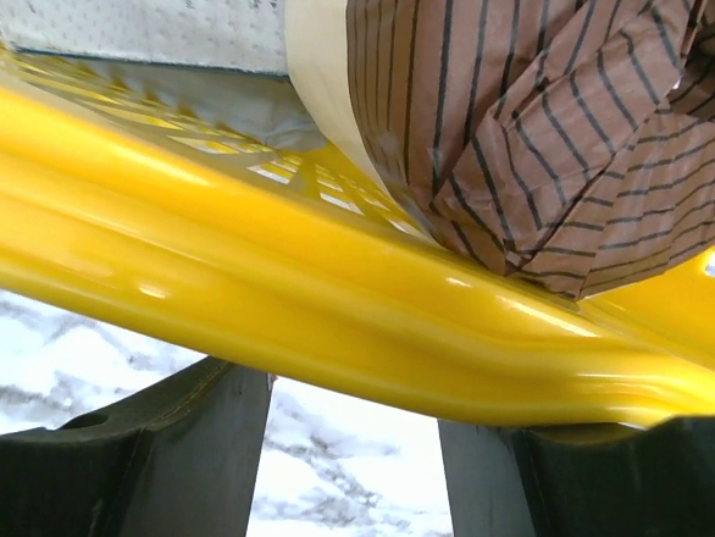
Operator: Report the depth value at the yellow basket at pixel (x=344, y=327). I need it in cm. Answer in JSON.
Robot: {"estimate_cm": 7.0}
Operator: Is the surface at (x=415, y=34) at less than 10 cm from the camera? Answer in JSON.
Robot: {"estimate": true}
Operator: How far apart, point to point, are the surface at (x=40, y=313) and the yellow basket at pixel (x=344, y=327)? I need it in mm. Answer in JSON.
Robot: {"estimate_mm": 290}
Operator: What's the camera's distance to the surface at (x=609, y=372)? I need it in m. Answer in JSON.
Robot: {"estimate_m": 0.073}
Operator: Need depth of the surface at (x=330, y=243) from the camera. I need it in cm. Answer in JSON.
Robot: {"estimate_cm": 6.9}
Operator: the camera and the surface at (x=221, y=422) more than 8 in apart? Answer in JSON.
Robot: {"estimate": false}
